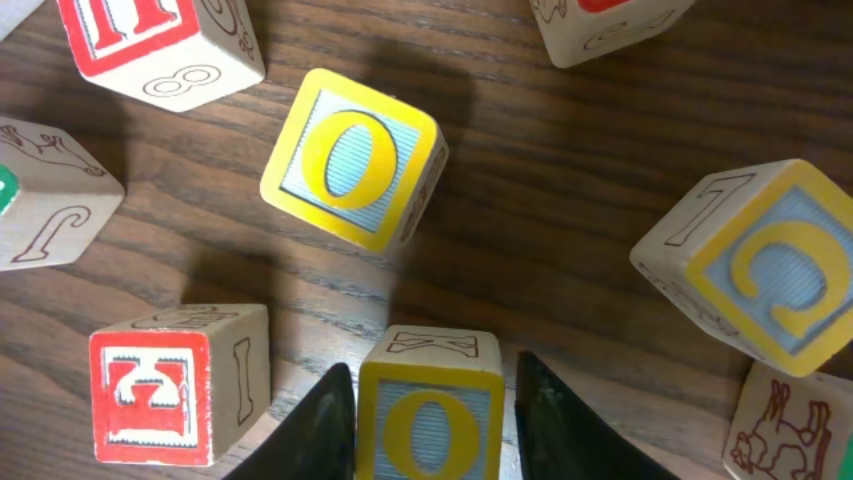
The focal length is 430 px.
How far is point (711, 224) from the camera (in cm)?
8.1
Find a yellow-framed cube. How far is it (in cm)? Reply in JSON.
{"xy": [360, 152], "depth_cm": 8.6}
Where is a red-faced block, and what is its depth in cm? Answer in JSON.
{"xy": [179, 360], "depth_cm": 9.3}
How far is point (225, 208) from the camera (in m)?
0.12
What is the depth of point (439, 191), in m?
0.12
